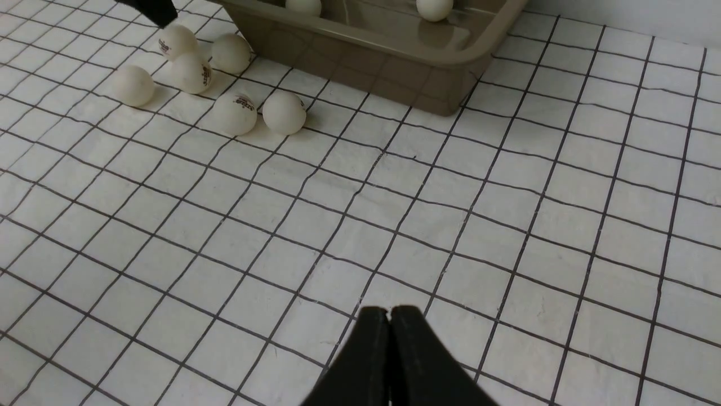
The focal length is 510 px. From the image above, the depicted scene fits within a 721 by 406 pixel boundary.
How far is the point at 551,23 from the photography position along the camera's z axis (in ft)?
1.85

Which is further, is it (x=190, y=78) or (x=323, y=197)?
(x=190, y=78)

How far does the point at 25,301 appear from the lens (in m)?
0.42

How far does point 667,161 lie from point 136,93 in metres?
0.52

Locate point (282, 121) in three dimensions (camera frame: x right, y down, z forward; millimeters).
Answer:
(-84, -85, 481)

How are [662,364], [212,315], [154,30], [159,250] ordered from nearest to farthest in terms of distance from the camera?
1. [662,364]
2. [212,315]
3. [159,250]
4. [154,30]

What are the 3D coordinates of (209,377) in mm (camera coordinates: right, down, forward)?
(-116, 118, 367)

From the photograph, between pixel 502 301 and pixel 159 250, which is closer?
pixel 502 301

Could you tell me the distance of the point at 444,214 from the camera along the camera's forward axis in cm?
42.8

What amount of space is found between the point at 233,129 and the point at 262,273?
160 millimetres

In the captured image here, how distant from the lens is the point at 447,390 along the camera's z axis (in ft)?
0.26

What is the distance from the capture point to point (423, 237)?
1.369 feet

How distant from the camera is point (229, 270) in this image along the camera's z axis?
16.49 inches

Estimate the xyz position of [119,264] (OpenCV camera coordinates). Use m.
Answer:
(-0.213, 0.044, 0.434)

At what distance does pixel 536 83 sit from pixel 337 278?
0.28 meters

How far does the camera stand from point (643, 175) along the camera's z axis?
0.43 m

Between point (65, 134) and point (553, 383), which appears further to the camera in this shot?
point (65, 134)

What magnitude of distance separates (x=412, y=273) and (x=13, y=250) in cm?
35.5

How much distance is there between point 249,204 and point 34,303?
19.0 centimetres

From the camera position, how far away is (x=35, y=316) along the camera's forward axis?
1.354ft

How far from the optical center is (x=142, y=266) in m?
0.43

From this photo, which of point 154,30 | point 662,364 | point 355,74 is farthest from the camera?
point 154,30

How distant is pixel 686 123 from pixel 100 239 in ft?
1.74
